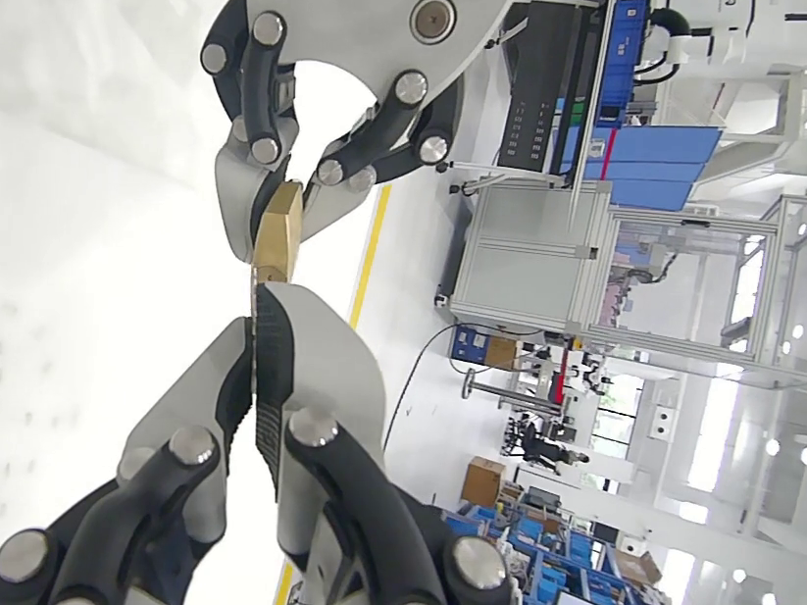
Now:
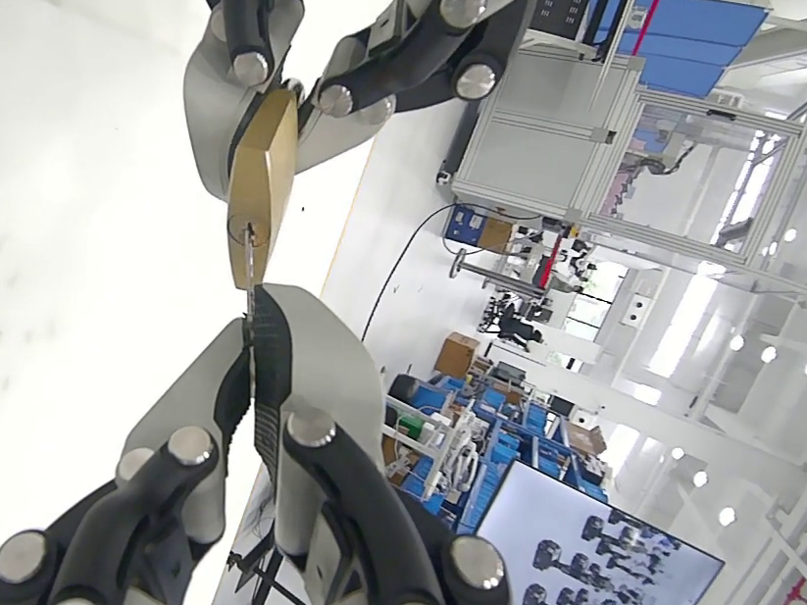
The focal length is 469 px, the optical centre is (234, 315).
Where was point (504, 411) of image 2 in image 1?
[544, 542]
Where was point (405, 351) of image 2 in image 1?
[428, 480]
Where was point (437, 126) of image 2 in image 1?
[428, 255]
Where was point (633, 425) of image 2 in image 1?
[686, 548]
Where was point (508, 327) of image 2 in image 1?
[532, 449]
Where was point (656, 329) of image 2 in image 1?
[687, 441]
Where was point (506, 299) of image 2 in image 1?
[525, 419]
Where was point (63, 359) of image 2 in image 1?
[86, 447]
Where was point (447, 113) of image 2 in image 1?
[436, 240]
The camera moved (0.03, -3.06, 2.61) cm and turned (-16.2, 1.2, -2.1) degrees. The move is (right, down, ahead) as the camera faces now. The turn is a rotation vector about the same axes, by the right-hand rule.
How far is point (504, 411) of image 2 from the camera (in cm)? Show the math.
In image 1: (544, 542)
Lens distortion: too large to triangulate
Depth ≈ 582.3 cm
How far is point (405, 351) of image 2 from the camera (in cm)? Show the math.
In image 1: (428, 480)
Lens distortion: small
With the camera's turn undone = (428, 480) rotated by (16.2, -1.2, 2.1) degrees = (403, 347)
Parallax in y = 347 − 351 = -4 px, too small to triangulate
Depth ≈ 429.5 cm
